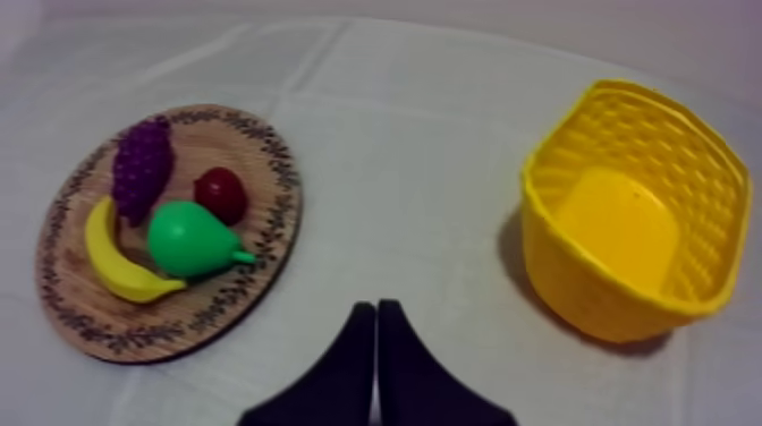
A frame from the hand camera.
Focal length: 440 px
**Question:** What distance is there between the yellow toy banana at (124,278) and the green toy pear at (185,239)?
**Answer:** 0.074 m or so.

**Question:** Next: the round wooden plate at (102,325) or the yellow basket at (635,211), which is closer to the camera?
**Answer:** That's the round wooden plate.

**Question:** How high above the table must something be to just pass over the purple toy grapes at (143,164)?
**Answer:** It reaches 0.049 m.

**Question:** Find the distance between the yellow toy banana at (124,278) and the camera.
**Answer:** The depth is 0.326 m.

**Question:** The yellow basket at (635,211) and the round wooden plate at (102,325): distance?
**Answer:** Straight line: 0.525 m.

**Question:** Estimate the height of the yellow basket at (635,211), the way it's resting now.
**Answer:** It's 0.107 m tall.

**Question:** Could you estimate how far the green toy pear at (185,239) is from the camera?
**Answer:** Approximately 0.326 m.

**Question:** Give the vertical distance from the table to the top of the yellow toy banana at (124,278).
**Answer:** It reaches 0.033 m.

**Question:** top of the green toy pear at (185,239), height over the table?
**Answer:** It reaches 0.060 m.

